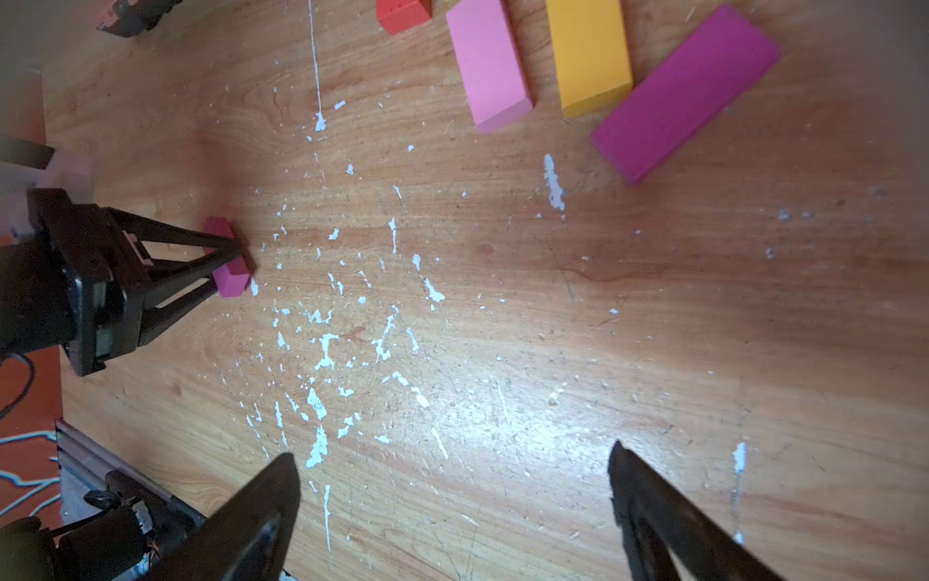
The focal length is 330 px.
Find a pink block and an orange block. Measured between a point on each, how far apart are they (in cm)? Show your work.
Pink block: at (490, 65), depth ~ 16.5 cm
Orange block: at (588, 54), depth ~ 14.5 cm
Gap across the image ~ 4.3 cm
Depth gap = 16.5 - 14.5 = 2.0 cm
Total distance = sqrt(gap across the image**2 + depth gap**2) = sqrt(4.3**2 + 2.0**2) = 4.7 cm
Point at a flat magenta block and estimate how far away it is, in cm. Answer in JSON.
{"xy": [683, 96], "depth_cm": 13.1}
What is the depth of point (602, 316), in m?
0.162
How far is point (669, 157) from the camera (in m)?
0.147
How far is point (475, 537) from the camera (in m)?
0.198
